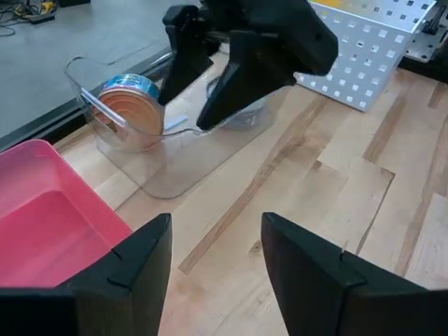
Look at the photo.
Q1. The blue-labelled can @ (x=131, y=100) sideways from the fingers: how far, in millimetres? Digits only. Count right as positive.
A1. -71

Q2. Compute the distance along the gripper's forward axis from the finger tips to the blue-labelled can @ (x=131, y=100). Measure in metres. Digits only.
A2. 0.214

